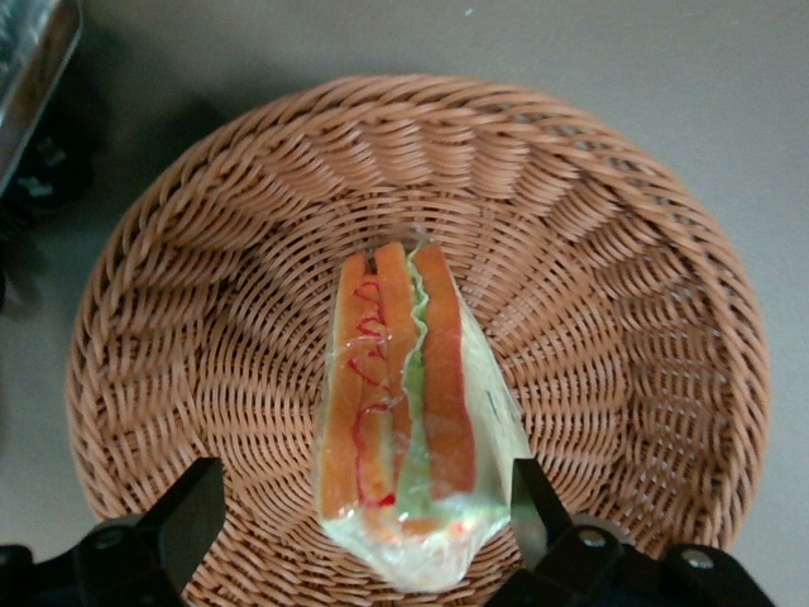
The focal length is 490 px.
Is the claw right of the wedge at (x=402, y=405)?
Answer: No
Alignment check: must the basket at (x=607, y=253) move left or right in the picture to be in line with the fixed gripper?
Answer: Left
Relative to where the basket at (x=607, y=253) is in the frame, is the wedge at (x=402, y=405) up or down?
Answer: Down
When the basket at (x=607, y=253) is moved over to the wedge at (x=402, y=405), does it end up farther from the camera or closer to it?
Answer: Closer
